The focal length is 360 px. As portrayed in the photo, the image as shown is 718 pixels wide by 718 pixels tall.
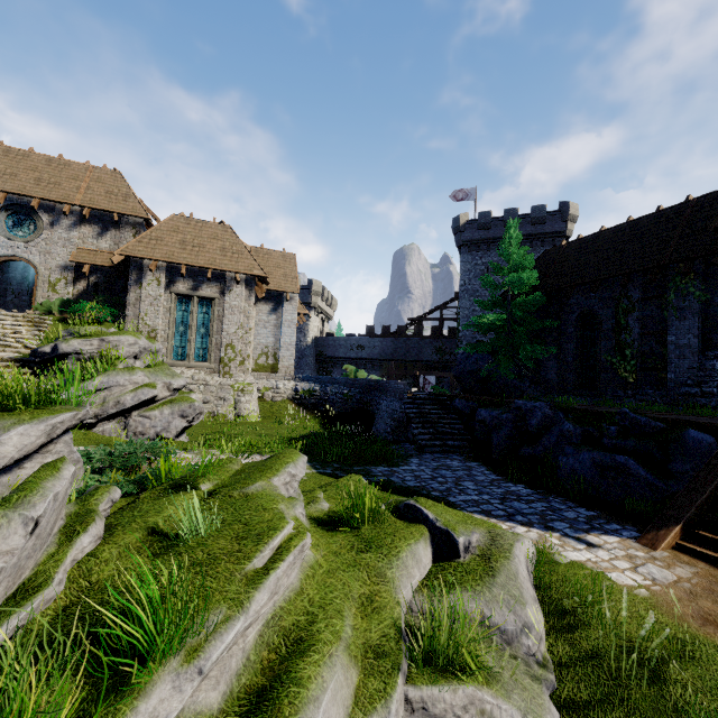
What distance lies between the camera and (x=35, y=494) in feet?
12.0

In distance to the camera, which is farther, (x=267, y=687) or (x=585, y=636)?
(x=585, y=636)

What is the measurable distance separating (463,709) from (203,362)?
716 inches

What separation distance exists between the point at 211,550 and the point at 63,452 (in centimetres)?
356

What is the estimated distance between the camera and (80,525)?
4.41 meters

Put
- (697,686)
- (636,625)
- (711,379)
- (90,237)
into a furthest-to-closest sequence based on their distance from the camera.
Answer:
(90,237) > (711,379) > (636,625) > (697,686)

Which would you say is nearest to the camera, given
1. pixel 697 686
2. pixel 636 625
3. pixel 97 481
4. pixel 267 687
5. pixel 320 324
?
pixel 267 687

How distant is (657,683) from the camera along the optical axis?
158 inches

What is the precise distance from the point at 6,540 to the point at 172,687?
6.95ft

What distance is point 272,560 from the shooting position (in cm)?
406

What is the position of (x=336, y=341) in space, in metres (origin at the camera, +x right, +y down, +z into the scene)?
(-2.87, -2.17, 44.88)

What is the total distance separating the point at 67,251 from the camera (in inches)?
748

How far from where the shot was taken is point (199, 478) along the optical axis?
20.2ft

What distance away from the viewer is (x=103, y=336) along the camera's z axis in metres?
13.1

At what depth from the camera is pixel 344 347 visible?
44.5 meters

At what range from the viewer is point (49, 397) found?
6.16 m

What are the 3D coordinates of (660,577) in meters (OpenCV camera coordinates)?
(4.62, 3.35, 5.51)

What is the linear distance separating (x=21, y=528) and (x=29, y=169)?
79.5 feet

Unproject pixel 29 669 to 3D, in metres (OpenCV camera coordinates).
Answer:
(-2.38, 2.24, 2.59)

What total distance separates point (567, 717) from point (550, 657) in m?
0.56

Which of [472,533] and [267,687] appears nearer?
[267,687]

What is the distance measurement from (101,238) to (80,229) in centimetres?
102

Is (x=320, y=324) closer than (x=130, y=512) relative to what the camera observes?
No
